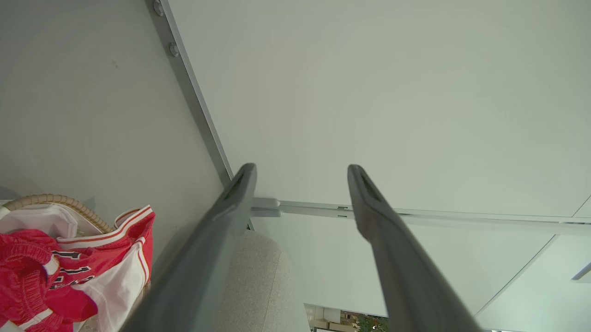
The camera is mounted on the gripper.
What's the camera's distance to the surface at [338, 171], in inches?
28
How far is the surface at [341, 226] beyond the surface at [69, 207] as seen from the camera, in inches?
24
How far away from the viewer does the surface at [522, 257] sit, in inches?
30
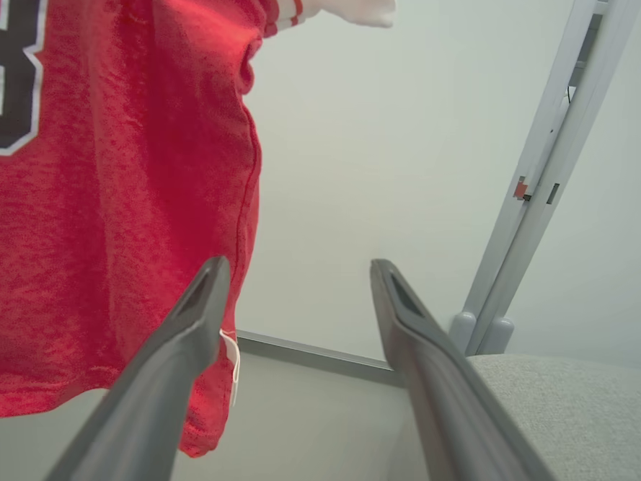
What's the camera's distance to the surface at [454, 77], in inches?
21
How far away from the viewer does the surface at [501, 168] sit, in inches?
22
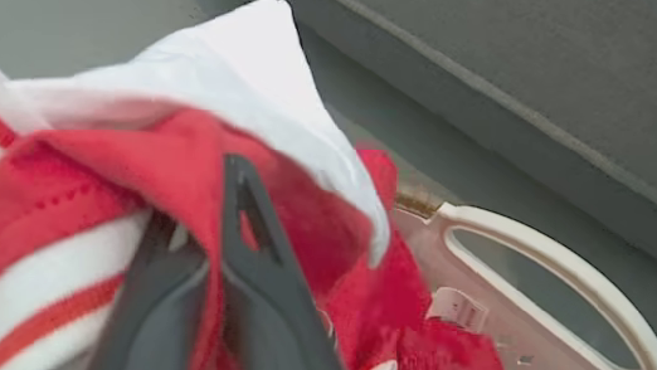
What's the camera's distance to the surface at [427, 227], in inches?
12
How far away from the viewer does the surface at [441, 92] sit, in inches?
16
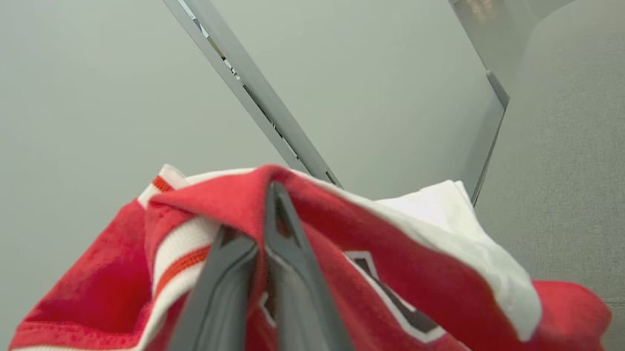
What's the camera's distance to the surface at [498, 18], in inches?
102
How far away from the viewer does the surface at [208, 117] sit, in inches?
22
